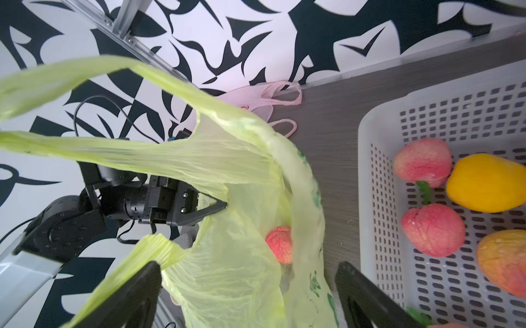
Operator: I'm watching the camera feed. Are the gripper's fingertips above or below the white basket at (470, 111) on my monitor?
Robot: In the picture, the gripper's fingertips are below the white basket at (470, 111).
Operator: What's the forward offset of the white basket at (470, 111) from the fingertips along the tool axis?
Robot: Around 17.3 centimeters to go.
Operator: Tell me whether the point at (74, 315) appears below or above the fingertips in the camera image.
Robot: The point at (74, 315) appears below the fingertips in the camera image.
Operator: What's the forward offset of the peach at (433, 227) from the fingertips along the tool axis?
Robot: Around 11.1 centimeters to go.
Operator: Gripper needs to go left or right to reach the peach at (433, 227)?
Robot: From what I can see, right.
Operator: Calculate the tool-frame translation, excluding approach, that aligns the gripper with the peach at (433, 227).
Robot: To center the peach at (433, 227) on the tool axis, the gripper moves 22.2 centimeters to the right and 7.7 centimeters down.
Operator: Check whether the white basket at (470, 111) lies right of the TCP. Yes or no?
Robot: yes
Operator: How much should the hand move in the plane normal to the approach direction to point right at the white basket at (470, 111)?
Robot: It's 26.9 centimeters to the right and 4.2 centimeters up in the gripper's frame.
